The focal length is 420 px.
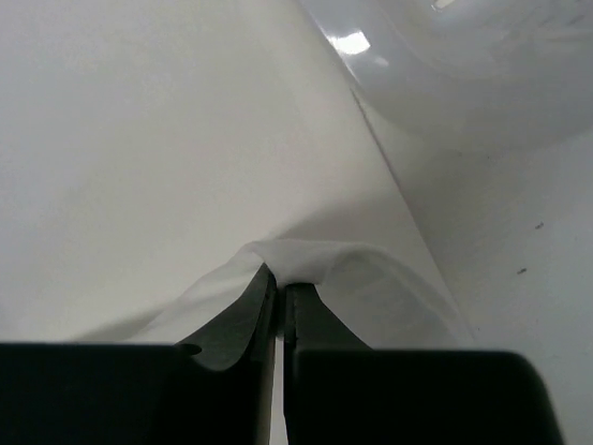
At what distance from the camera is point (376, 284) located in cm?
20.2

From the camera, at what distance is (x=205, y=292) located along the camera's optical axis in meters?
0.216

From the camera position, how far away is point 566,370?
0.196m

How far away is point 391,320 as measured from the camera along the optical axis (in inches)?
8.06

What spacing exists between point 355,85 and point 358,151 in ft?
0.095

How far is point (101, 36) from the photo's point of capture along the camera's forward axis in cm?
19.7

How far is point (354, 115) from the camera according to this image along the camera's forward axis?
0.187 m

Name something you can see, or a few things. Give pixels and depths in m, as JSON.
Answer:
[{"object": "basket", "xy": [518, 39], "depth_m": 0.170}, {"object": "white t-shirt", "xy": [100, 157], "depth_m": 0.210}]

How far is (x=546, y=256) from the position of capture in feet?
0.614

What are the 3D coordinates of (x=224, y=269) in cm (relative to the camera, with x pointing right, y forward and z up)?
(-3.6, 21.2, -2.4)

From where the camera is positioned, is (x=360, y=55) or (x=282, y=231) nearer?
(x=360, y=55)

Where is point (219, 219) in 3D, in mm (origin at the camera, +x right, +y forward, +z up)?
(-38, 207, 2)

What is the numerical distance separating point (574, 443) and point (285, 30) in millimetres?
242

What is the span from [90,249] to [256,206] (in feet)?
0.308

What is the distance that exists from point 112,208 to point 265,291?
0.136 m

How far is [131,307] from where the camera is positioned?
225 millimetres

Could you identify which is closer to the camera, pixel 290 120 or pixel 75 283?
pixel 290 120

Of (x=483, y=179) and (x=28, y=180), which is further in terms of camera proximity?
(x=28, y=180)
